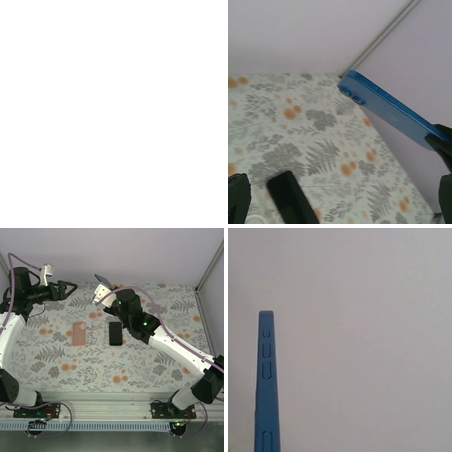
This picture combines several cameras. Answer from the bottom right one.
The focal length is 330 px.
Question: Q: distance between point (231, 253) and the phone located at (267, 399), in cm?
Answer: Roughly 45.3 centimeters in a straight line.

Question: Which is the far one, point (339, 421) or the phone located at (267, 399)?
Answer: Point (339, 421) is the farther one.

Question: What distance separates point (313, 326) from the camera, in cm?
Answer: Approximately 50.1 centimeters.

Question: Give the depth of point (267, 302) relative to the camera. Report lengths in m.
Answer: The depth is 0.510 meters.

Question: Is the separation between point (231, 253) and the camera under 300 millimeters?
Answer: No.

